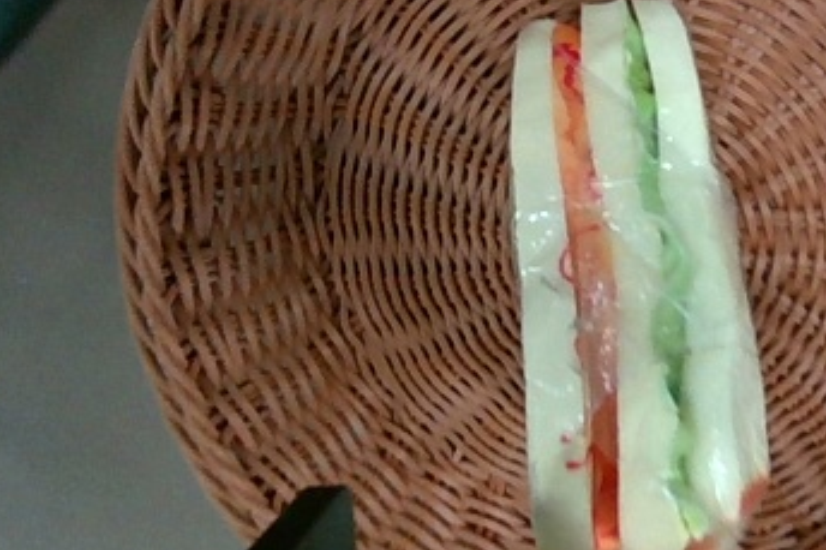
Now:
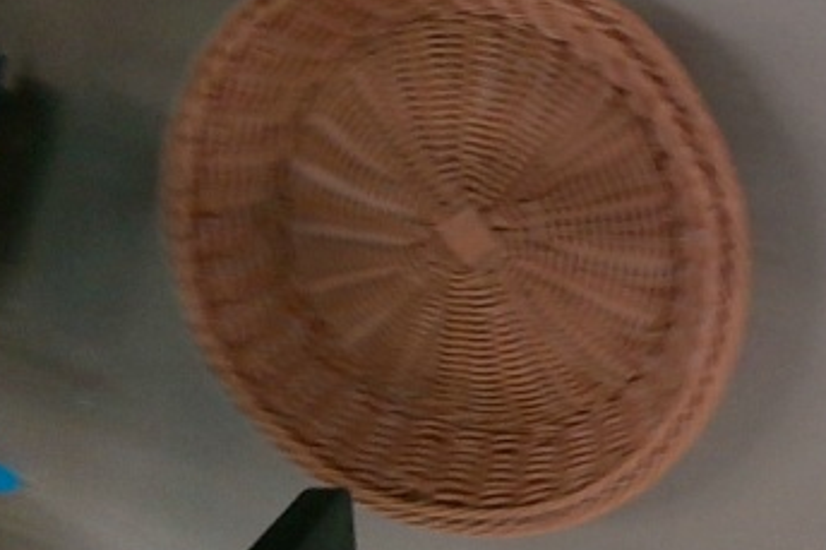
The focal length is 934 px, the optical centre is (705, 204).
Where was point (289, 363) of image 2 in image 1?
[274, 367]
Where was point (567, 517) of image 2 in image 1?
out of view
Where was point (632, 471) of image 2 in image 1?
out of view
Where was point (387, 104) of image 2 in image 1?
out of view
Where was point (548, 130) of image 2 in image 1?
out of view
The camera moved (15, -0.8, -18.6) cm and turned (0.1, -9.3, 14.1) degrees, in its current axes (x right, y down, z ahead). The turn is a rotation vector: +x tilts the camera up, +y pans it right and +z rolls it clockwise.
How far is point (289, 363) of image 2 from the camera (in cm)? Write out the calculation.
In image 1: (274, 367)
Lens distortion: small
Without the rotation = (274, 367) rotated by (-0.1, 9.3, -14.1) degrees = (494, 437)
Parallax in x = 494 − 289 = 205 px
Pixels from centre = 494 − 705 = -211 px
Depth = (focal length × move right − pixels from centre × move ahead) / parallax = (934 × 15 − (-211) × (-18.6)) / 205 = (14010 − 3924.6) / 205 = 10085.4 / 205 = 49.2 cm
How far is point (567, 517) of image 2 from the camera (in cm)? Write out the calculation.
In image 1: out of view, so can't triangulate
Depth by eye ≈ 45.1 cm
